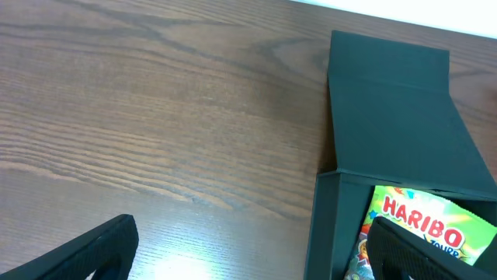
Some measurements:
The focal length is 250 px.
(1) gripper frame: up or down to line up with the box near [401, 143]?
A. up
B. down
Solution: B.
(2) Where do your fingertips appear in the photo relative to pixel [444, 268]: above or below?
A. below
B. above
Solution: B.
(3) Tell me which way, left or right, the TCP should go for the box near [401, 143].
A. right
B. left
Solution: A.
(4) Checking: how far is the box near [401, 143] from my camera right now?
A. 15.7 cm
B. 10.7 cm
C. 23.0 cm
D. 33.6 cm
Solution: D.
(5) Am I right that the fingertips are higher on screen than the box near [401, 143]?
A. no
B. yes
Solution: A.
